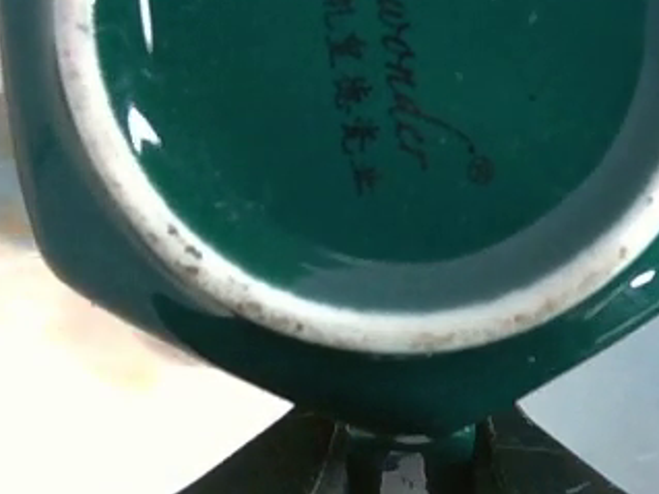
<question>Please verify whether the lens is less than 140 mm from the surface at (259, 191).</question>
<answer>yes</answer>
<question>Figure out whether the surface at (98, 435) or the surface at (614, 172) is nearer the camera.</question>
<answer>Should be the surface at (614, 172).</answer>
<question>Would the surface at (42, 488) be more than 900 mm from the camera in this shot?</question>
<answer>no</answer>
<question>does the surface at (129, 38) sit further than 61 mm away from the lens</question>
<answer>yes</answer>
